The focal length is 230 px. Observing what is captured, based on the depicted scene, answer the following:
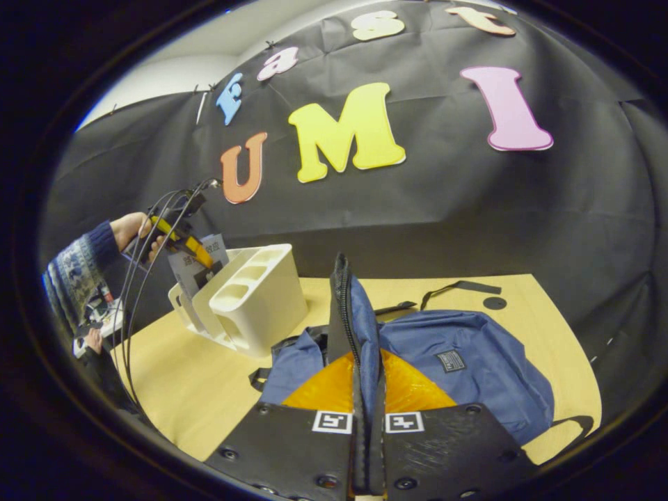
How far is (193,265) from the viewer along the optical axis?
19.22 inches

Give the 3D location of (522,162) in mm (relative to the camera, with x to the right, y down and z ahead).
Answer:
(395, -238, 338)

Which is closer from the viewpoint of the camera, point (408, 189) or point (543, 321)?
point (543, 321)

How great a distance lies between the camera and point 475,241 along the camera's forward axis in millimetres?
479

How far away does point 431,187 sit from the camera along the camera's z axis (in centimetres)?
48.6

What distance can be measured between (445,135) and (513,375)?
551 millimetres

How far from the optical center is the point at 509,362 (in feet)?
0.652

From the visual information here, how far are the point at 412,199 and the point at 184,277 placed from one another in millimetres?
597

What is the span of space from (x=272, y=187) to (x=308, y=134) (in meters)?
0.243

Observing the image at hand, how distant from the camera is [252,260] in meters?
0.517

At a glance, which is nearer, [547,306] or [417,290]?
[547,306]

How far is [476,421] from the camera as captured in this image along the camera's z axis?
46 millimetres

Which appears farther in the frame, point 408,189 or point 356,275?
point 356,275

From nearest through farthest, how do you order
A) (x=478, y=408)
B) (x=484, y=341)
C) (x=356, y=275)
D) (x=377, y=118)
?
(x=478, y=408)
(x=484, y=341)
(x=377, y=118)
(x=356, y=275)

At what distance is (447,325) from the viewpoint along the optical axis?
0.325 metres

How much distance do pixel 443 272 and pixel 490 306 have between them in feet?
0.615

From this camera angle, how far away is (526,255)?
1.379 feet

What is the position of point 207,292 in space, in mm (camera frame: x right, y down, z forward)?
(-308, 103, 476)

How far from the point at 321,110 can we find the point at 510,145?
538mm

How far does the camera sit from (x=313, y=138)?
24.74 inches

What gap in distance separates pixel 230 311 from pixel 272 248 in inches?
8.60

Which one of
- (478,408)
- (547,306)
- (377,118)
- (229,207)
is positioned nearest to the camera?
(478,408)

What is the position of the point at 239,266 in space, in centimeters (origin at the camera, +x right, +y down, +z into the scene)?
(-25.0, 4.2, 56.6)
